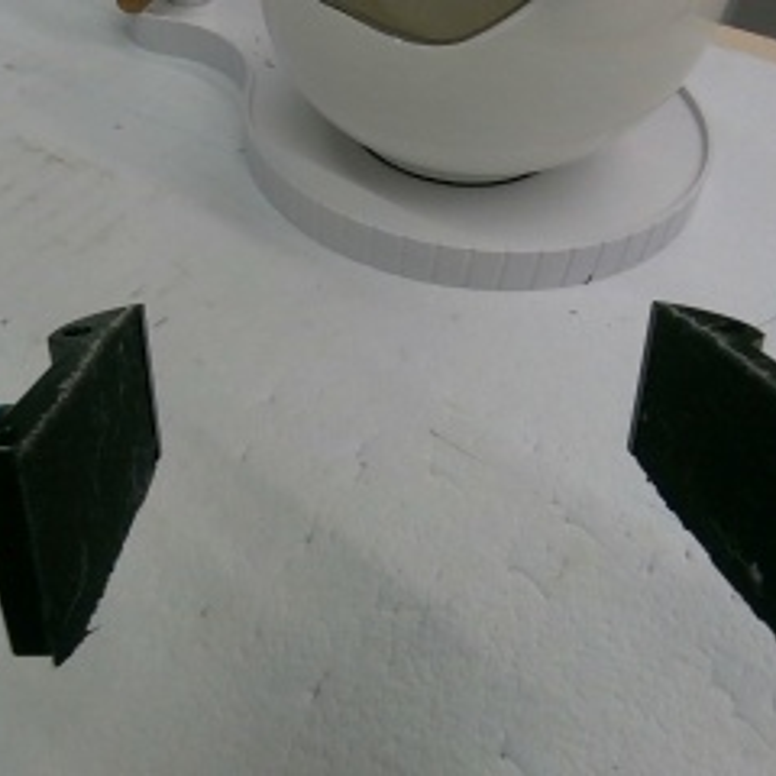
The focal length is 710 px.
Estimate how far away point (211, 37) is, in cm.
28.8
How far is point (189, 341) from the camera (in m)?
0.198
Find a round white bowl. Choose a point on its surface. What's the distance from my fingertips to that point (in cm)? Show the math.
Where the fingertips would meet: pixel (394, 428), depth ≈ 11.2 cm
Round white bowl: pixel (483, 108), depth ≈ 17.7 cm
Forward = object depth − fingertip depth = 17.7 − 11.2 = 6.5 cm
Right of the fingertips ≈ 2.8 cm
Down from the fingertips ≈ -7.7 cm
Straight-line distance = √(forward² + right² + down²) = √(6.5² + 2.8² + (-7.7)²) = 10.5 cm
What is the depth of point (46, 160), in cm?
25.0
